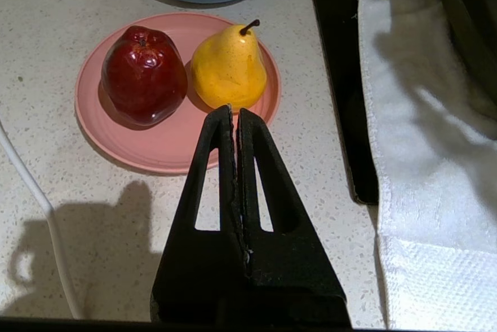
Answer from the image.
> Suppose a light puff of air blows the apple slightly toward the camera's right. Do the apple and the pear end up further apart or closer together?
Closer together
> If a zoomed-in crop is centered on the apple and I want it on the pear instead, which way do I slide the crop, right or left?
Right
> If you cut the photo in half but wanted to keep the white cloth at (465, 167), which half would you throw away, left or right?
Left
